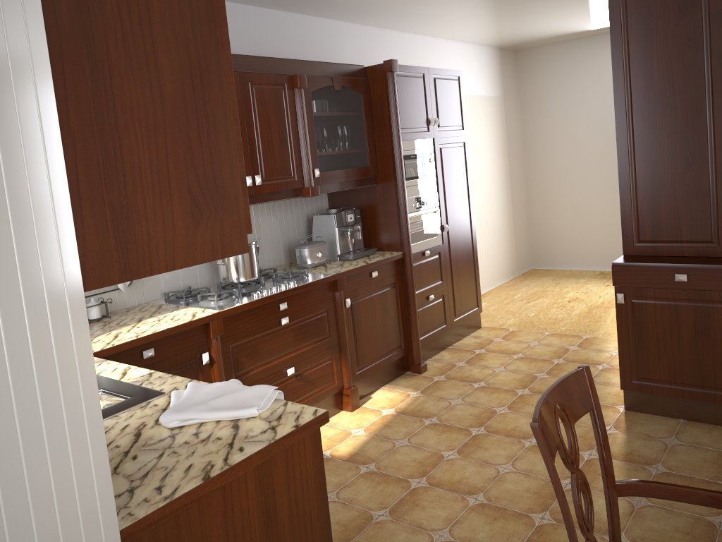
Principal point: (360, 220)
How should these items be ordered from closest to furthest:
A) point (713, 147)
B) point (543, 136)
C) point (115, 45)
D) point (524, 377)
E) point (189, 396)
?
point (115, 45), point (189, 396), point (713, 147), point (524, 377), point (543, 136)

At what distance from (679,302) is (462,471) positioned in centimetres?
130

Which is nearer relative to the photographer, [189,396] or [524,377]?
[189,396]

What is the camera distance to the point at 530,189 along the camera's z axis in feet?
23.2

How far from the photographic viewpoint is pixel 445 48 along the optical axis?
225 inches

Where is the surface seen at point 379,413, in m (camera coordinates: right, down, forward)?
(0.11, 1.09, 3.52)

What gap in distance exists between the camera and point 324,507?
1590 mm

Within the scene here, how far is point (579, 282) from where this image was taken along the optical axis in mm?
6222

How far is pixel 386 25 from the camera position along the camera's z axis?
484 centimetres

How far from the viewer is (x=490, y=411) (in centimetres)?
341

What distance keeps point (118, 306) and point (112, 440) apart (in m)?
1.70

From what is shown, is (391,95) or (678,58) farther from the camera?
(391,95)

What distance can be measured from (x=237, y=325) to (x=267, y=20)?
6.66ft

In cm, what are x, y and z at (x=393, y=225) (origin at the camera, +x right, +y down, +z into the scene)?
(21, 3, 408)

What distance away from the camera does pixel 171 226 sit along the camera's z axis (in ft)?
4.17

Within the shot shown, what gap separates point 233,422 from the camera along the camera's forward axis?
158 centimetres

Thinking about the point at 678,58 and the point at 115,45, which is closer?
the point at 115,45

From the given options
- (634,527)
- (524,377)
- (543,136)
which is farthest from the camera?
(543,136)

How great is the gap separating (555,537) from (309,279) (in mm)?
1716

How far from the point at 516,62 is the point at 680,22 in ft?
13.4

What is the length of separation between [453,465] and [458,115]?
106 inches

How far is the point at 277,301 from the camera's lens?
3.20 m

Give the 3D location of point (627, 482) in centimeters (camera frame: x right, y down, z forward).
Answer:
(58, 57, 136)
